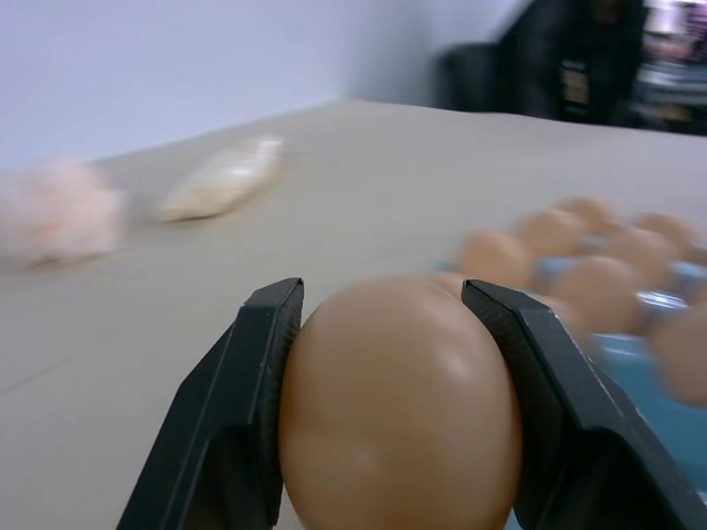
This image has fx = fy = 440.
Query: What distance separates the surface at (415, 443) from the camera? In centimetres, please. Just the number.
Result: 6.2
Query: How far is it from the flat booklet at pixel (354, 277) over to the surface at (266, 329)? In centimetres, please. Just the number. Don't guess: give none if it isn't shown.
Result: none
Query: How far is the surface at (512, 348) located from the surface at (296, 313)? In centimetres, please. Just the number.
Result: 4.2
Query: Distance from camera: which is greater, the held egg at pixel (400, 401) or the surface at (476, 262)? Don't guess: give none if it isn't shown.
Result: surface at (476, 262)
